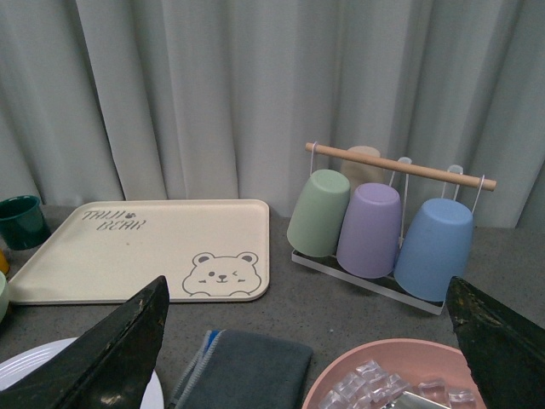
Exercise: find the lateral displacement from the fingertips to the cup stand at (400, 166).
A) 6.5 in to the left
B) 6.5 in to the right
B
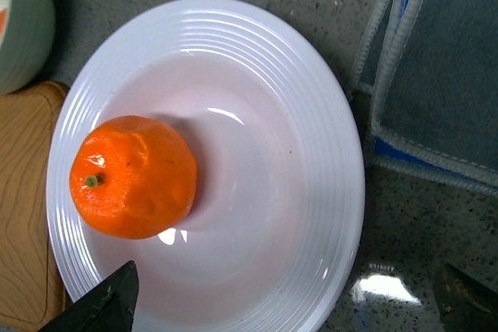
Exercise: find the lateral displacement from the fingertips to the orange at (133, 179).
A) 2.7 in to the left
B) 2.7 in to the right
A
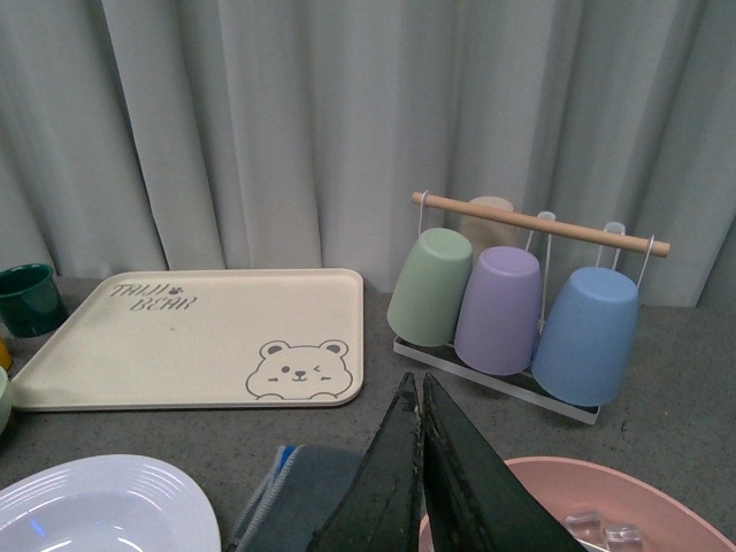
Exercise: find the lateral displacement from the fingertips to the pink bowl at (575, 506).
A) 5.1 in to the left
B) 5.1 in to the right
B
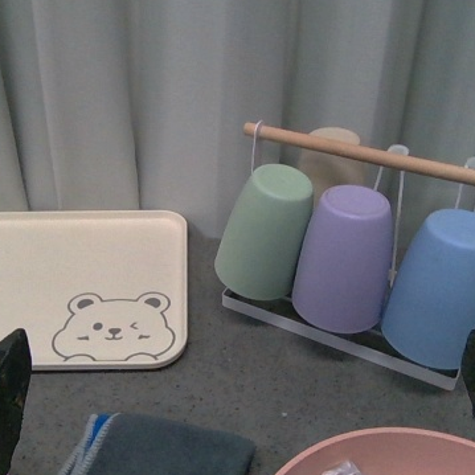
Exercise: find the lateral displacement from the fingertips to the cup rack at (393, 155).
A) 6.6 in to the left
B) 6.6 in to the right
B
